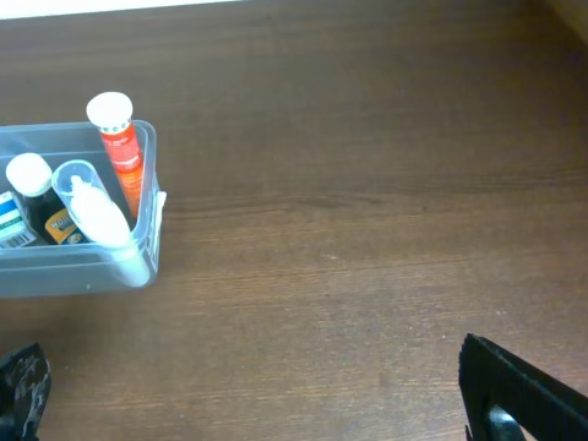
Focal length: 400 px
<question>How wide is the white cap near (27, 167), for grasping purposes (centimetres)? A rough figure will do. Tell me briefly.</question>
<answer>The estimated width of the white cap near (27, 167) is 3cm.</answer>
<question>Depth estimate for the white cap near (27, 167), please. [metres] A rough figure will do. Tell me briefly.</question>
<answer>The white cap near (27, 167) appears at a camera distance of 0.31m.</answer>
